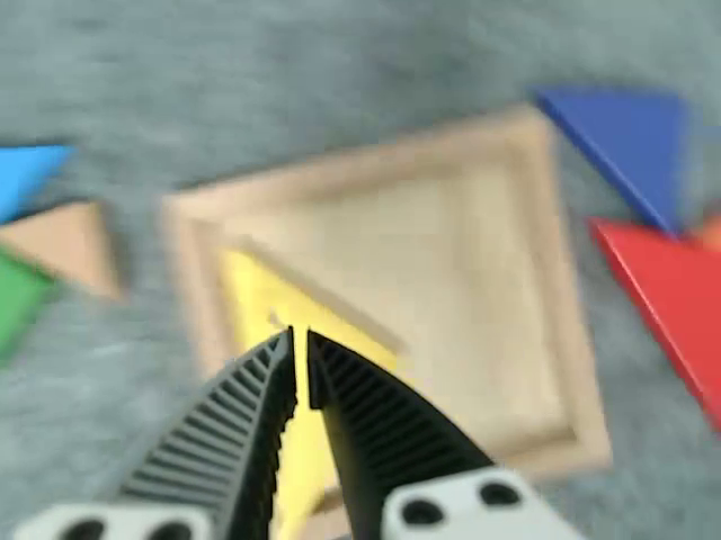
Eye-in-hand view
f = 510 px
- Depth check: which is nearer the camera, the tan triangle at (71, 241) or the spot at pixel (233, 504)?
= spot at pixel (233, 504)
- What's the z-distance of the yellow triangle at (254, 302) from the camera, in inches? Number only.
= 6.4
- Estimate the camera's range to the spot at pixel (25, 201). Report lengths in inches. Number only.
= 6.6
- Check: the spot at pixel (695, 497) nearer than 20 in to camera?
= Yes
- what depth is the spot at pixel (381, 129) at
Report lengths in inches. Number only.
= 6.7
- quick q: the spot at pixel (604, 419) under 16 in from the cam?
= Yes
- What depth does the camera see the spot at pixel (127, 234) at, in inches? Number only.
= 6.7
